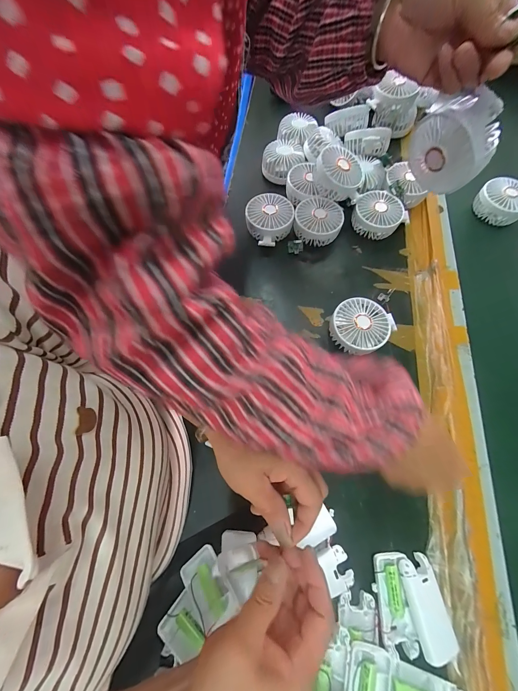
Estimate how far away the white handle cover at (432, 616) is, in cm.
30.2
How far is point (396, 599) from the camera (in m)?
0.296
